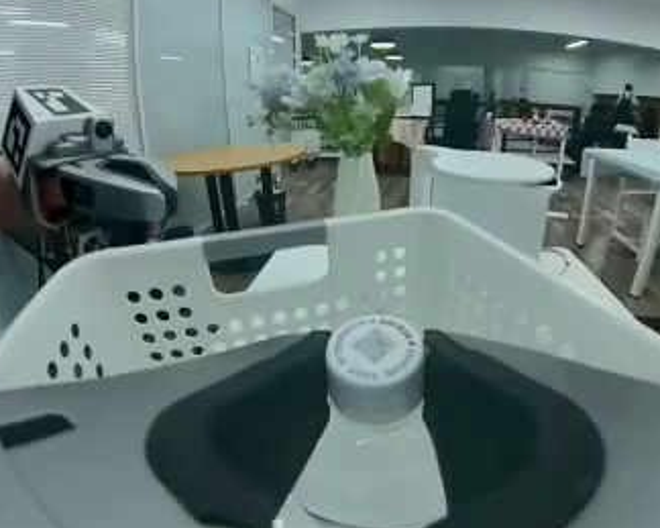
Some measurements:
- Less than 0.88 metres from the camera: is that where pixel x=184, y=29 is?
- no
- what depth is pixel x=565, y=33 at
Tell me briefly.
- 2.83 metres from the camera.
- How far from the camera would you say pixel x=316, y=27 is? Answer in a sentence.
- The camera is 3.93 metres from pixel x=316, y=27.
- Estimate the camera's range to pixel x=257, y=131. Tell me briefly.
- Maybe 3.44 metres.
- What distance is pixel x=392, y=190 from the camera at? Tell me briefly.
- Looks like 3.44 metres.
